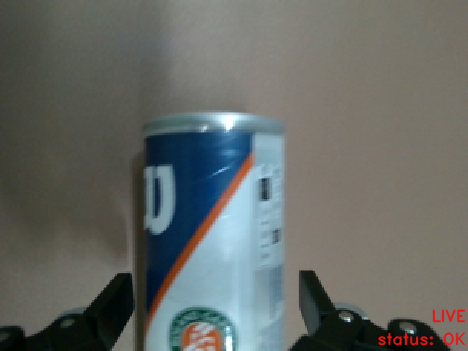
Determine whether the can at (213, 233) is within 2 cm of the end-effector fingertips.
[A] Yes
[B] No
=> [B]
